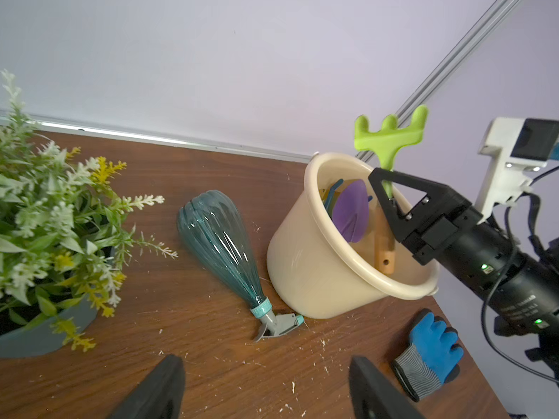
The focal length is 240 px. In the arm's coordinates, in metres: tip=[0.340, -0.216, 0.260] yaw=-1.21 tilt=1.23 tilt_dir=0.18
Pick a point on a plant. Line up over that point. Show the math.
Plant: at (23, 213)
Going straight down, the gripper lands at: (163, 411)
Gap right in the picture ≈ -0.123 m
Gap up in the picture ≈ 0.067 m
Picture right, in the arm's axes = (cos(yaw), sin(yaw)) = (cos(-1.21), sin(-1.21)) = (0.353, -0.936)
Picture up, in the arm's axes = (-sin(yaw), cos(yaw)) = (0.936, 0.353)
Move = gap right × picture right + gap up × picture up = -0.123 × (0.353, -0.936) + 0.067 × (0.936, 0.353) = (0.019, 0.139) m
New position = tip + move = (0.340, -0.216) + (0.019, 0.139) = (0.359, -0.077) m
Length of the move = √(0.019² + 0.139²) = 0.140 m
Already lined up (within 0.02 m)? 0.140 ≥ 0.02, so no
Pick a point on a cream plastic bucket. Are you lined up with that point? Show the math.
Cream plastic bucket: at (325, 278)
Going straight down, the gripper lands at: (163, 411)
Gap right in the picture ≈ 0.145 m
Gap up in the picture ≈ 0.123 m
Picture right, in the arm's axes = (cos(yaw), sin(yaw)) = (cos(-1.21), sin(-1.21)) = (0.353, -0.936)
Picture up, in the arm's axes = (-sin(yaw), cos(yaw)) = (0.936, 0.353)
Move = gap right × picture right + gap up × picture up = 0.145 × (0.353, -0.936) + 0.123 × (0.936, 0.353) = (0.166, -0.092) m
New position = tip + move = (0.340, -0.216) + (0.166, -0.092) = (0.506, -0.308) m
Length of the move = √(0.166² + (-0.092)²) = 0.190 m
Lined up (within 0.02 m)? 0.190 ≥ 0.02, so no
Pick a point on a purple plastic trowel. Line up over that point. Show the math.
Purple plastic trowel: at (351, 207)
Going straight down, the gripper lands at: (163, 411)
Gap right in the picture ≈ 0.198 m
Gap up in the picture ≈ 0.238 m
Picture right, in the arm's axes = (cos(yaw), sin(yaw)) = (cos(-1.21), sin(-1.21)) = (0.353, -0.936)
Picture up, in the arm's axes = (-sin(yaw), cos(yaw)) = (0.936, 0.353)
Move = gap right × picture right + gap up × picture up = 0.198 × (0.353, -0.936) + 0.238 × (0.936, 0.353) = (0.293, -0.101) m
New position = tip + move = (0.340, -0.216) + (0.293, -0.101) = (0.633, -0.317) m
Length of the move = √(0.293² + (-0.101)²) = 0.310 m
Already lined up (within 0.02 m)? 0.310 ≥ 0.02, so no
